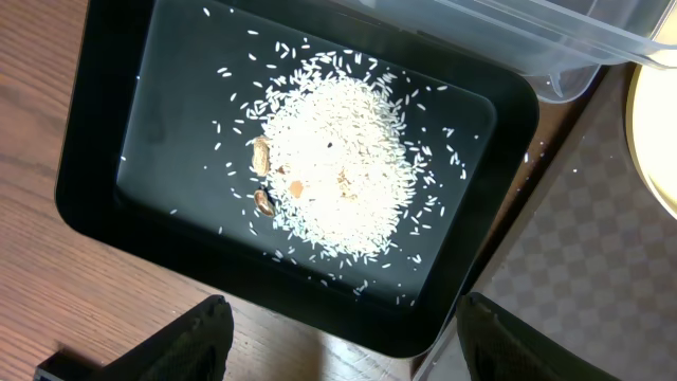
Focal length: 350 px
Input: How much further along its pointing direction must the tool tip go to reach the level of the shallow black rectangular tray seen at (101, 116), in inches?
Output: about 6.5 inches
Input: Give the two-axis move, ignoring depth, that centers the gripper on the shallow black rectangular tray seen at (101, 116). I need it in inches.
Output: left by 6.6 inches, up by 0.5 inches
